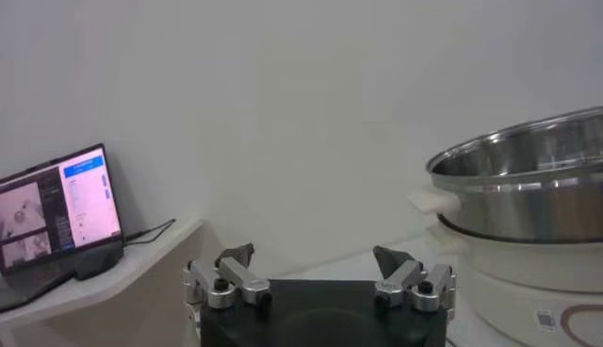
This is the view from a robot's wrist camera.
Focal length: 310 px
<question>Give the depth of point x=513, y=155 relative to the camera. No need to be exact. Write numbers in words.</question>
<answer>fifty centimetres</answer>
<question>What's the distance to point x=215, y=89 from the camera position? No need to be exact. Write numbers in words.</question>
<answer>seventy-four centimetres</answer>
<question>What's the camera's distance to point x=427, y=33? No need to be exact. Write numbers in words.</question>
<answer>sixty-six centimetres</answer>
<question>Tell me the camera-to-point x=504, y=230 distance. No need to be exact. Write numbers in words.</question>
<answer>thirty-two centimetres</answer>
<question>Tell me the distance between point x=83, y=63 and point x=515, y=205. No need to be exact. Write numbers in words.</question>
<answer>ninety-four centimetres</answer>
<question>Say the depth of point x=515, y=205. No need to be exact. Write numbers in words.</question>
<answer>thirty-one centimetres</answer>
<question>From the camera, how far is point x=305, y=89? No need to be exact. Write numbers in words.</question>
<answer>seventy-one centimetres</answer>
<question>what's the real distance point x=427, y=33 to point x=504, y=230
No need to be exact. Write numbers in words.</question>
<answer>forty-nine centimetres</answer>
